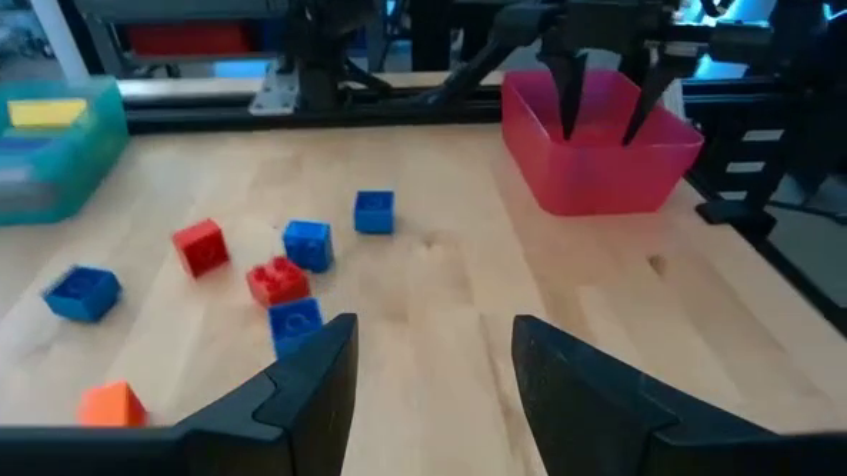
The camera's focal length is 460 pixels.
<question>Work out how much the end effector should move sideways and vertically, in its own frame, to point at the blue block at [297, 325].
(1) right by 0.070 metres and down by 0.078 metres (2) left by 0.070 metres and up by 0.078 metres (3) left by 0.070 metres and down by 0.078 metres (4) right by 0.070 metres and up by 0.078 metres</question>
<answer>(3) left by 0.070 metres and down by 0.078 metres</answer>
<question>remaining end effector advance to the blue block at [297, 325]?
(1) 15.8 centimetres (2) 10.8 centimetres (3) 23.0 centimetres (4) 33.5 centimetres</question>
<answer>(1) 15.8 centimetres</answer>
